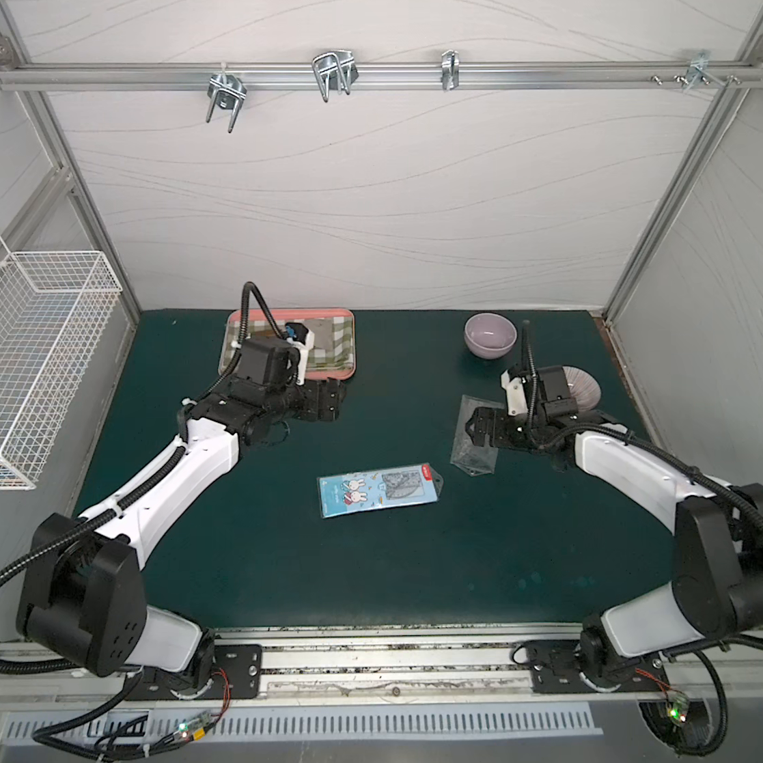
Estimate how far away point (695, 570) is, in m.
0.464
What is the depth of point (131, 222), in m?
1.050
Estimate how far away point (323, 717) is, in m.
0.715
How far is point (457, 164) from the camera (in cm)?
98.1
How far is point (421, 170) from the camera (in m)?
0.990
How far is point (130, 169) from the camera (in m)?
0.967
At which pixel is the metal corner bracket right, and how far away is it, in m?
(699, 63), 0.778 m
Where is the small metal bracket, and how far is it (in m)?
(450, 76), 0.794 m
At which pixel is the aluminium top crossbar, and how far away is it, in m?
(7, 75), 0.781 m
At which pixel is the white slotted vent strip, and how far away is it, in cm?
(221, 723), 71.3 cm
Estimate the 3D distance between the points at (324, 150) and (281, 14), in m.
0.226
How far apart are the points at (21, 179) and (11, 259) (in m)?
0.171
